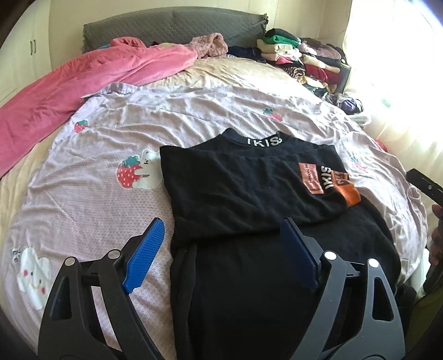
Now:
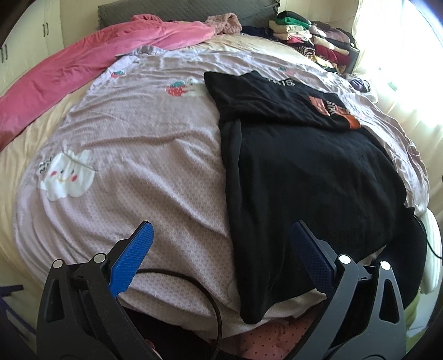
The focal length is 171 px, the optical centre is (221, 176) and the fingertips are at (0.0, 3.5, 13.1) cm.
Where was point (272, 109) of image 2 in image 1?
[243, 217]
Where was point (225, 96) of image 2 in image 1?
[181, 197]
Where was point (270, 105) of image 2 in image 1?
[241, 210]
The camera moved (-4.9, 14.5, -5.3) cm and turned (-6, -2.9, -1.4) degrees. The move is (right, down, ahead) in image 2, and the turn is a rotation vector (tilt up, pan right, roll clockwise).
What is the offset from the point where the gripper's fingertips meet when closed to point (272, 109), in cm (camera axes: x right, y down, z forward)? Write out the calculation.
In image 1: (243, 217)
Lens distortion: too large to triangulate
Depth by eye ~ 26.6 cm
Right of the camera ~ 8.8 cm
Down from the camera ~ -11.5 cm
Offset = (right, down, depth) - fingertips = (8.8, -11.5, 26.6) - (0.0, 3.5, 13.1) = (8.8, -15.0, 13.5) cm
If I closed now, would that point be between the fingertips? no
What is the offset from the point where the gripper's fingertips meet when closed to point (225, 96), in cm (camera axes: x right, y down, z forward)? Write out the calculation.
In image 1: (181, 197)
Lens distortion: too large to triangulate
Depth by eye ~ 28.3 cm
Right of the camera ~ 0.7 cm
Down from the camera ~ -14.4 cm
Offset = (right, down, depth) - fingertips = (0.7, -14.4, 28.3) - (0.0, 3.5, 13.1) = (0.7, -17.9, 15.2) cm
If I closed now, would that point be between the fingertips? no
